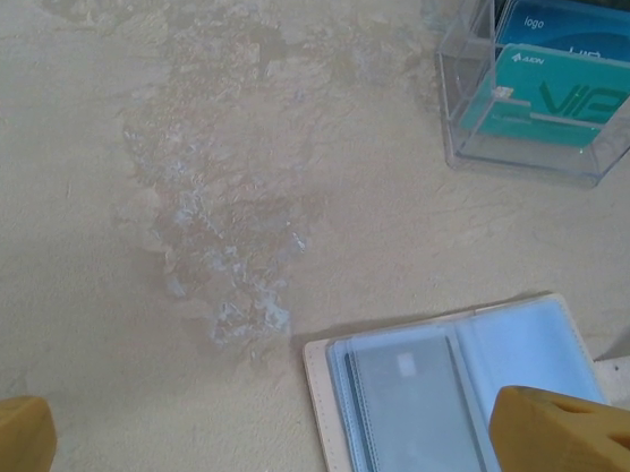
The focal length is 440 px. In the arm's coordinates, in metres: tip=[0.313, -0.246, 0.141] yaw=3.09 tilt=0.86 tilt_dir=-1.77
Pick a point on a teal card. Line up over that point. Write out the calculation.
Teal card: pixel (558, 100)
Where the gripper would land: (221, 421)
Error right in the image: about 0.192 m
Error up in the image: about 0.182 m
Image right, in the arm's axes = (cos(yaw), sin(yaw)) = (cos(3.09), sin(3.09)) = (-0.999, 0.052)
Image up, in the arm's axes = (-sin(yaw), cos(yaw)) = (-0.052, -0.999)
Move = error right * image right + error up * image up = 0.192 * (-0.999, 0.052) + 0.182 * (-0.052, -0.999) = (-0.201, -0.172) m
Target = tip + move = (0.313, -0.246) + (-0.201, -0.172) = (0.112, -0.418) m
Length of the move = sqrt((-0.201)^2 + (-0.172)^2) = 0.265 m
Already lined up (within 0.02 m)? 0.265 >= 0.02, so no
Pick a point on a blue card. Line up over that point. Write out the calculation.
Blue card: pixel (558, 32)
Where the gripper would land: (221, 421)
Error right in the image: about 0.183 m
Error up in the image: about 0.215 m
Image right, in the arm's axes = (cos(yaw), sin(yaw)) = (cos(3.09), sin(3.09)) = (-0.999, 0.052)
Image up, in the arm's axes = (-sin(yaw), cos(yaw)) = (-0.052, -0.999)
Move = error right * image right + error up * image up = 0.183 * (-0.999, 0.052) + 0.215 * (-0.052, -0.999) = (-0.194, -0.205) m
Target = tip + move = (0.313, -0.246) + (-0.194, -0.205) = (0.119, -0.451) m
Length of the move = sqrt((-0.194)^2 + (-0.205)^2) = 0.282 m
Already lined up (within 0.02 m)? 0.282 >= 0.02, so no
